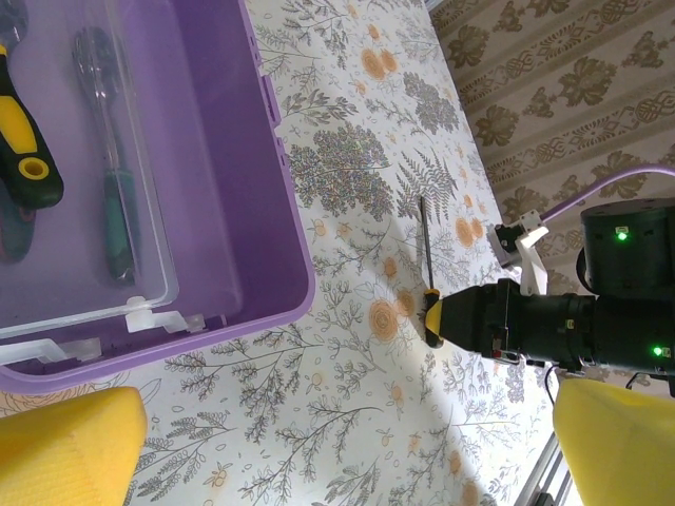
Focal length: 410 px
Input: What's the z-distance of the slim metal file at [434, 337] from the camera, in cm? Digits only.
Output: 41.5
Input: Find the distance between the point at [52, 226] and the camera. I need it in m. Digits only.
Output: 0.215
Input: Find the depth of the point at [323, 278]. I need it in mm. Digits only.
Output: 343
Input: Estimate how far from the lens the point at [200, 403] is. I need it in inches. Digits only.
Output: 9.7
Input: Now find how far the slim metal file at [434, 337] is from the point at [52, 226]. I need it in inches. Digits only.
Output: 13.1
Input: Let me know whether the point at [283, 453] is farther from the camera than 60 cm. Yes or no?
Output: no
